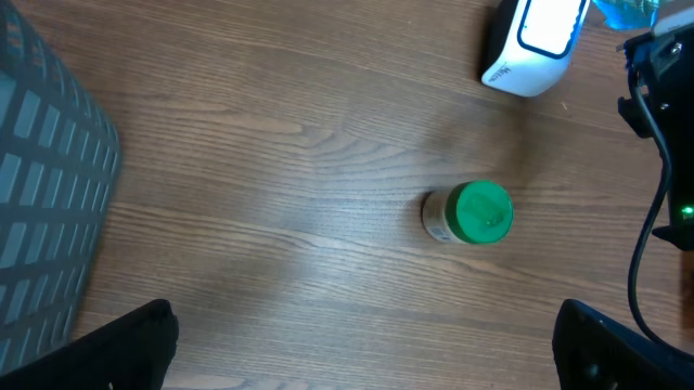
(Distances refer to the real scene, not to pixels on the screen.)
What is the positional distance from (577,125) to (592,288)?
0.228m

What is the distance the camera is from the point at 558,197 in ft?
1.561

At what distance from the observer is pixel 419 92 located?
44.8cm

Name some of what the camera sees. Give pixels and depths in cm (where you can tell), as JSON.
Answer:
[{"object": "grey mesh basket", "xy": [43, 195]}, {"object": "small round jar", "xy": [468, 212], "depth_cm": 35.2}]

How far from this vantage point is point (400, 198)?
16.85 inches

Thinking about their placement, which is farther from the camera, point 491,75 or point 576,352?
point 491,75

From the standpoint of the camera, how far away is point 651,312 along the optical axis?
19.25 inches

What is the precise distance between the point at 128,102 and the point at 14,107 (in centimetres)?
21.3

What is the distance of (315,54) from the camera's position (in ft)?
1.392

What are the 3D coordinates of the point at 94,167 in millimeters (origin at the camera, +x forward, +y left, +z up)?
(284, 207, 24)

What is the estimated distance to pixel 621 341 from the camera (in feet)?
0.226

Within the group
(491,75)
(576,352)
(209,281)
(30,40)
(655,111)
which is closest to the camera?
(576,352)

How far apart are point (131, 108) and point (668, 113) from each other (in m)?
0.497

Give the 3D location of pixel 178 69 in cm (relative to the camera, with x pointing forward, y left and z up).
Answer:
(38.9, 19.0, 14.1)

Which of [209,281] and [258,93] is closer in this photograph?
[209,281]

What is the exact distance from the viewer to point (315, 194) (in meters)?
0.406

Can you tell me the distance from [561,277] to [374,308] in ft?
0.850

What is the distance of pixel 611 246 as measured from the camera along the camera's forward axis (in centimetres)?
48.6
